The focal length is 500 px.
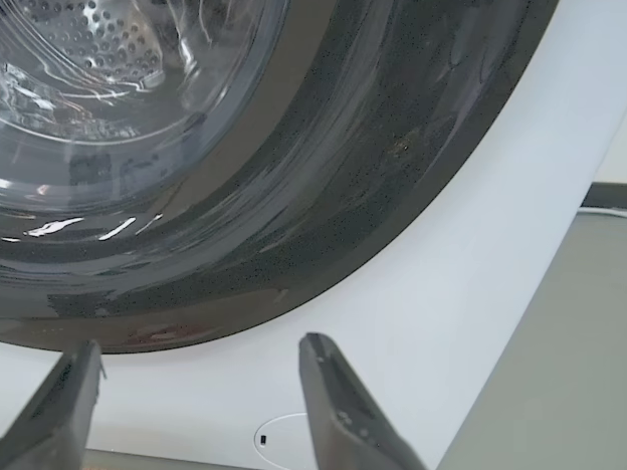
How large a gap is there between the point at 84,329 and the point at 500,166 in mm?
275

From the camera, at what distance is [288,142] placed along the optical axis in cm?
26.7

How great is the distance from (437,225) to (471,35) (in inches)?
4.02

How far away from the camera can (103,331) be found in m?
0.328

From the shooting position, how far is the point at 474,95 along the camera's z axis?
0.241m

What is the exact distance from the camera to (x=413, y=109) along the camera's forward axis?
0.249 metres

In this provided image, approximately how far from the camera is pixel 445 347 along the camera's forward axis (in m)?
0.346

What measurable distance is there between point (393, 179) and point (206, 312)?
0.142 metres

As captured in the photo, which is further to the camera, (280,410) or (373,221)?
(280,410)

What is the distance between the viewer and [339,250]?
28.8 cm

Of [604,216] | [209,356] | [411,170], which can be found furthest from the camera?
[604,216]

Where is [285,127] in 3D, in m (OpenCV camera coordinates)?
(-0.015, -0.054, 0.264)

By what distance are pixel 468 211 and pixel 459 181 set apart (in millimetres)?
19

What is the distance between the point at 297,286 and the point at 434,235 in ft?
0.264

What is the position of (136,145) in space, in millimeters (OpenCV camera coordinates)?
(-111, -58, 306)

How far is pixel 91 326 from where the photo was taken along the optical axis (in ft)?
1.071

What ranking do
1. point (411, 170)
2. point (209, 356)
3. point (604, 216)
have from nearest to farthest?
point (411, 170), point (209, 356), point (604, 216)

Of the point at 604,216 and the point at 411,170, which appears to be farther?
the point at 604,216

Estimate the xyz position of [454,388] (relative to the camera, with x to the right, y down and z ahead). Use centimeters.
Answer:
(9.7, 10.7, 36.4)

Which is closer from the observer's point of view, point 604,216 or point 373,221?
point 373,221

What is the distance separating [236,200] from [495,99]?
0.431 feet

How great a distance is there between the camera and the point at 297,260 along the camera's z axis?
295 millimetres

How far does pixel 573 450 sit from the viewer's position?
549 millimetres
